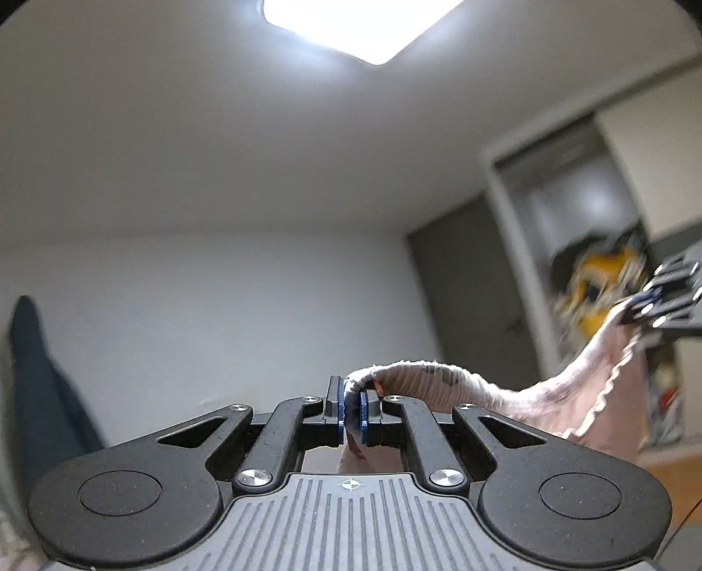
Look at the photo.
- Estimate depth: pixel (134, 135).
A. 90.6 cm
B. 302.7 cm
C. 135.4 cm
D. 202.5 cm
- A. 90.6 cm
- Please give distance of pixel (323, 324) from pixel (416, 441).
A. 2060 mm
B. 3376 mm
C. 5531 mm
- A. 2060 mm
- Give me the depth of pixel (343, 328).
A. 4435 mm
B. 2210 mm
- B. 2210 mm
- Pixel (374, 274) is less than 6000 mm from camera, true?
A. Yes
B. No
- A. Yes
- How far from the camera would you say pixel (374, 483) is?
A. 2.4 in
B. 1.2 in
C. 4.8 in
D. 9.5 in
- A. 2.4 in
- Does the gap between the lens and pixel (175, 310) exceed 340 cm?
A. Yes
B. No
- B. No
